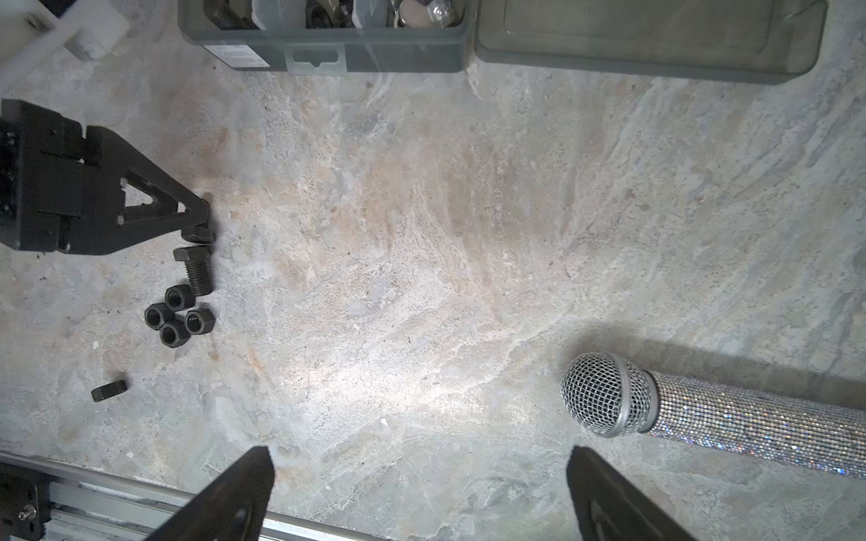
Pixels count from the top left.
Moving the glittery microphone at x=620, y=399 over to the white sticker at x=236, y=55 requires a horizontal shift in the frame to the left.
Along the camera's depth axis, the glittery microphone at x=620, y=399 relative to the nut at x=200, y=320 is closer.
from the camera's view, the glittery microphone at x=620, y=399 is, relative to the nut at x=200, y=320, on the right.
